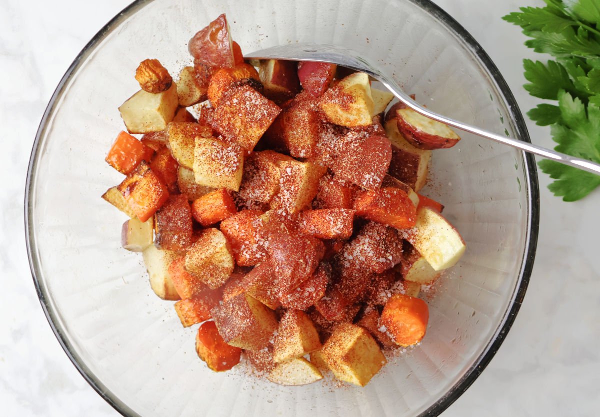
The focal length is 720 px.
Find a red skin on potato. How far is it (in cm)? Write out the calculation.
Position in the image: (213, 44)
Opposite edges: (213, 66), (215, 18)
Apparent span = √((215 - 213)² + (66 - 18)²) = 48 px
Actual span ≈ 2.2 cm
Depth = focal length × actual span / apparent span = 720 × 2.2 / 48 = 33.0 cm
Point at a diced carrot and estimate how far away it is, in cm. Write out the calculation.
Position in the image: (387, 207)
Opposite edges: (354, 200), (416, 214)
Apparent span = √((416 - 354)² + (214 - 200)²) = 64 px
Actual span ≈ 2.7 cm
Depth = focal length × actual span / apparent span = 720 × 2.7 / 64 = 30.4 cm
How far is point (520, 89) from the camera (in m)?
0.380
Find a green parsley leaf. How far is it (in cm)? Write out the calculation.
Position in the image: (539, 20)
Opposite edges: (503, 17), (576, 24)
Apparent span = √((576 - 503)² + (24 - 17)²) = 73 px
Actual span ≈ 3.4 cm
Depth = focal length × actual span / apparent span = 720 × 3.4 / 73 = 33.5 cm
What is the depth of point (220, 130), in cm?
33.0
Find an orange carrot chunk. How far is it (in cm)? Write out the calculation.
Position in the image: (405, 318)
Opposite edges: (398, 294), (412, 344)
Apparent span = √((412 - 398)² + (344 - 294)²) = 52 px
Actual span ≈ 2.3 cm
Depth = focal length × actual span / apparent span = 720 × 2.3 / 52 = 31.8 cm
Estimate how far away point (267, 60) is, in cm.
34.3
